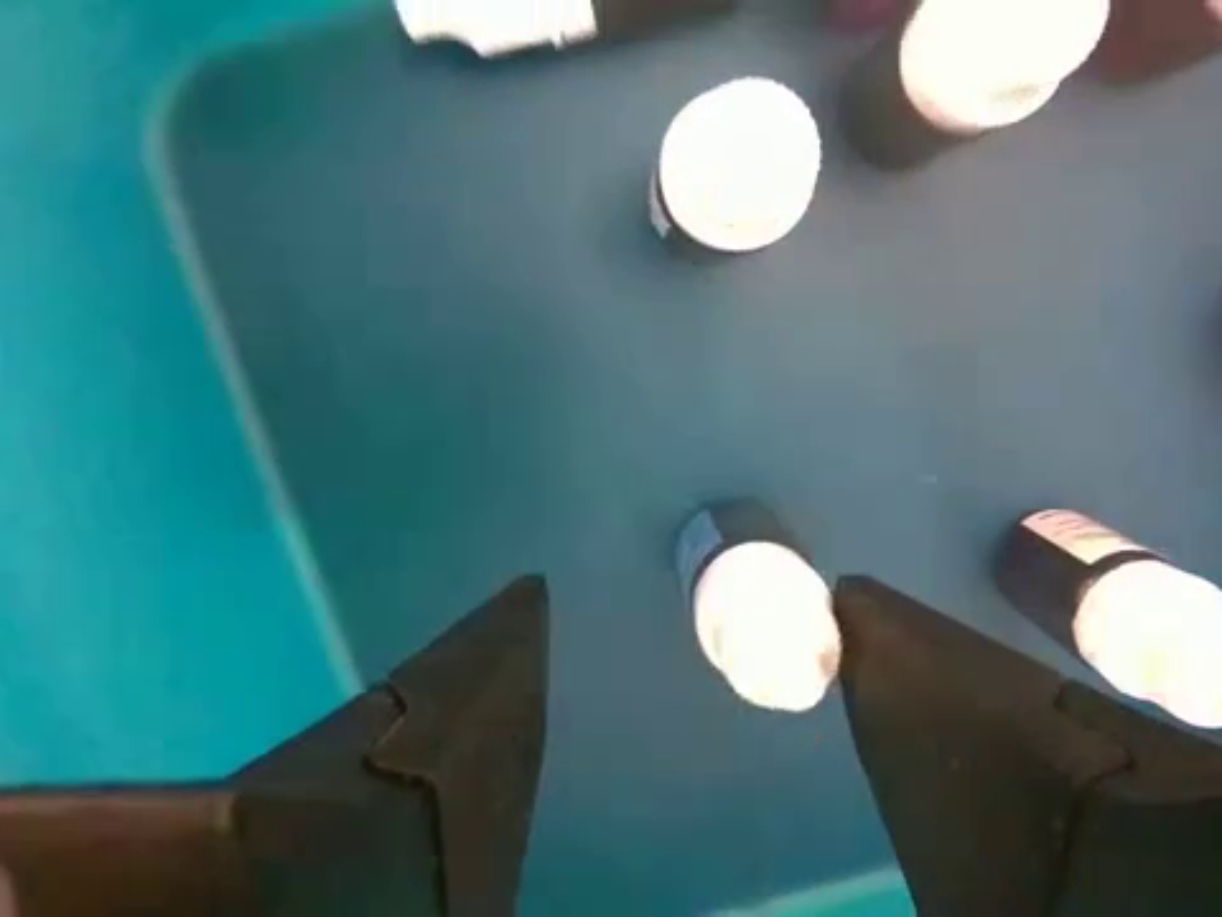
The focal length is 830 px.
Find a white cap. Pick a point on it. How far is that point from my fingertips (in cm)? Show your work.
Where the fingertips would meet: at (693, 603), depth: about 10.9 cm
White cap: at (739, 169), depth: about 8.8 cm
Forward = object depth - fingertip depth = 8.8 - 10.9 = -2.1 cm
Right of the fingertips: about 0.3 cm
Down from the fingertips: about -5.0 cm
Total distance = sqrt(forward^2 + right^2 + down^2) = sqrt((-2.1)^2 + 0.3^2 + (-5.0)^2) = 5.4 cm
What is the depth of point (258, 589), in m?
0.128
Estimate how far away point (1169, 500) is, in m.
0.141
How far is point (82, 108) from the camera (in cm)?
10.9
